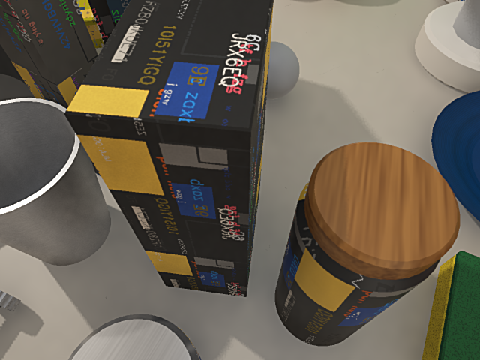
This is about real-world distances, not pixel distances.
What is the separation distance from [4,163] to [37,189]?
0.117ft

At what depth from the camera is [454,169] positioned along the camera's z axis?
305 millimetres

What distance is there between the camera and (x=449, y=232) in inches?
4.83

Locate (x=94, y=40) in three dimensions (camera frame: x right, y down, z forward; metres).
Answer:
(-0.176, -0.169, 0.420)

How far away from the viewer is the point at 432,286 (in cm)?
26.0

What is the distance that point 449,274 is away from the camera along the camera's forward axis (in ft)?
0.80

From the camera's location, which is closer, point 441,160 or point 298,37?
point 441,160

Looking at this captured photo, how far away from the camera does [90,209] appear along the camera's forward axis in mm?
240

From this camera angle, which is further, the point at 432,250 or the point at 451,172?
the point at 451,172

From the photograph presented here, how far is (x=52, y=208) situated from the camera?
0.661 ft

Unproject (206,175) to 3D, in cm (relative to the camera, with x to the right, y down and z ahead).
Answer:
(-1.3, -0.2, 13.1)

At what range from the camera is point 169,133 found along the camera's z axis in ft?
0.37

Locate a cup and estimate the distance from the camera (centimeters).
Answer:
[63, 204], 20.8 centimeters

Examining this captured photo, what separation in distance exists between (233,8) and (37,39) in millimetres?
124

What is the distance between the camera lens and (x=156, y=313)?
25.1 centimetres

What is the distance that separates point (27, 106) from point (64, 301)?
142mm

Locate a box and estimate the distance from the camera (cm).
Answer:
(183, 133), 11.2 cm

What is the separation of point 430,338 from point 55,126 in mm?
294

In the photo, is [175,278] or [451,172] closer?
[175,278]
